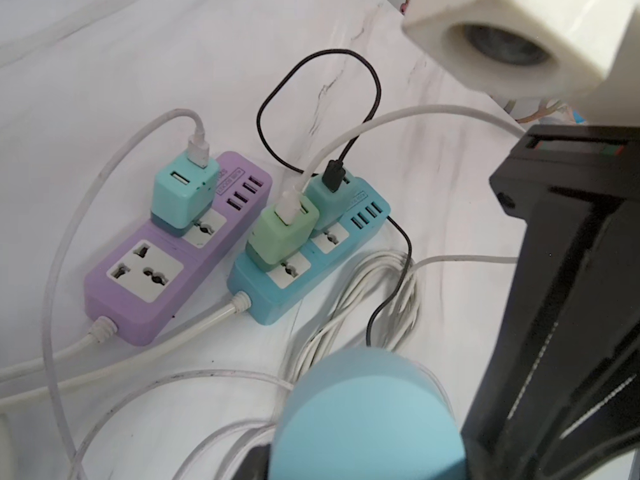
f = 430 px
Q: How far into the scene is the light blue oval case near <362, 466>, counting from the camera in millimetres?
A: Approximately 78 mm.
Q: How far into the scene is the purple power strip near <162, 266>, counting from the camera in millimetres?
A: Approximately 298 mm.
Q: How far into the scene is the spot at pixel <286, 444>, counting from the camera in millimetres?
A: Approximately 79 mm.
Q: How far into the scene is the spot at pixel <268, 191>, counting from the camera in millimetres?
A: Approximately 369 mm.
